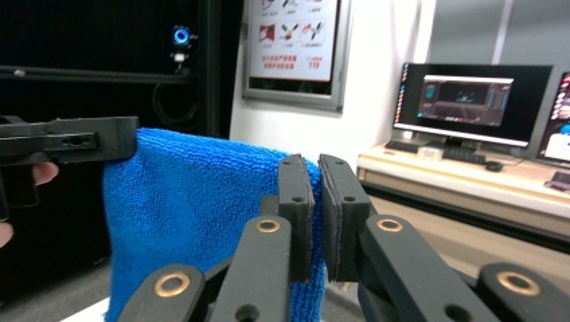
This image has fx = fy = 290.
- Which object has the greater depth, the surface at [24, 47] or the surface at [250, 19]?
- The surface at [250, 19]
- Which object has the greater depth, the surface at [569, 129] or the surface at [387, 89]?
- The surface at [387, 89]
- Along the viewing direction, how far away is the surface at [132, 16]?
- 1.21 metres
- how far is the surface at [387, 89] from the surface at [250, 19] in real life
- 0.81 metres
- Using depth, how far is the surface at [84, 180] from the surface at [533, 109]?
- 1.99 metres
- How far away from the viewer does the surface at [84, 180] sit?
- 1.30 metres
